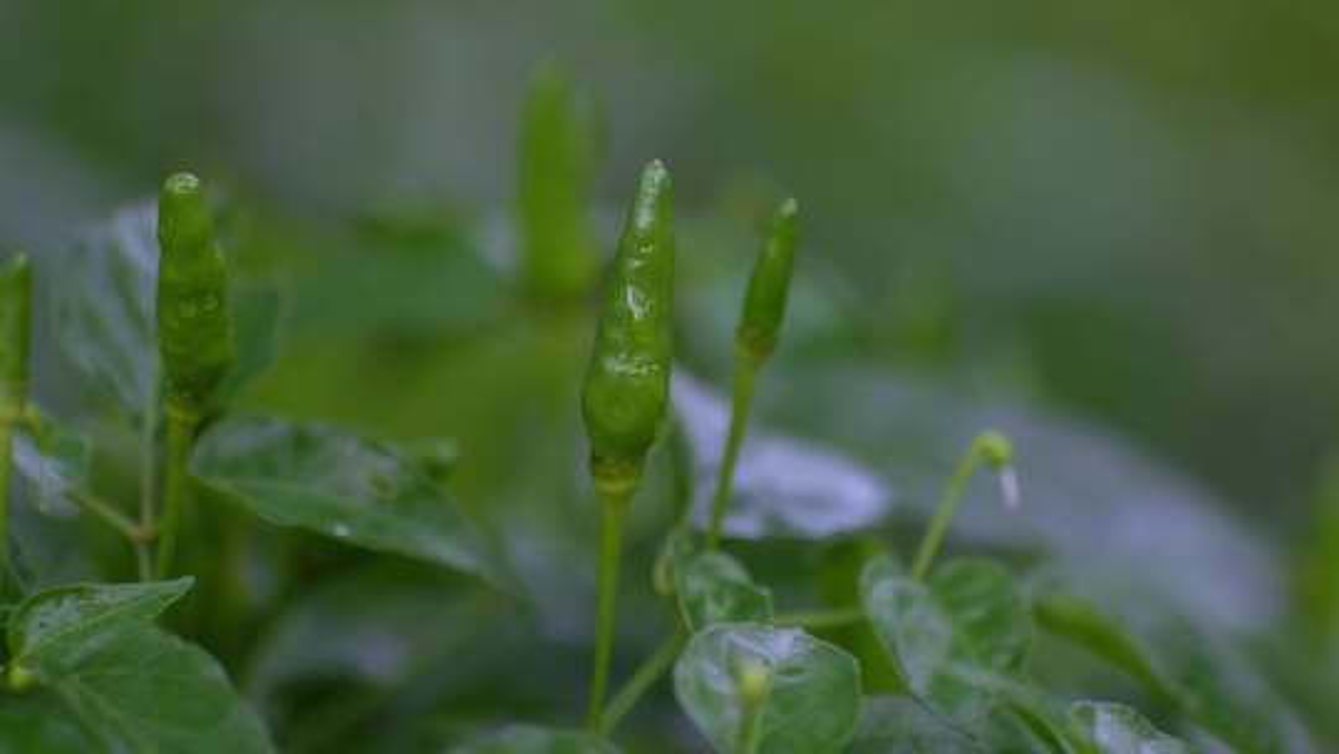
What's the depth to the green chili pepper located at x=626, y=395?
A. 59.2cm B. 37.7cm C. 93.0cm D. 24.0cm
D. 24.0cm
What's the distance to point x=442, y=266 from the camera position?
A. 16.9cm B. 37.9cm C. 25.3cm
B. 37.9cm
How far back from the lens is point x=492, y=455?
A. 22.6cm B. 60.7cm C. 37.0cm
C. 37.0cm
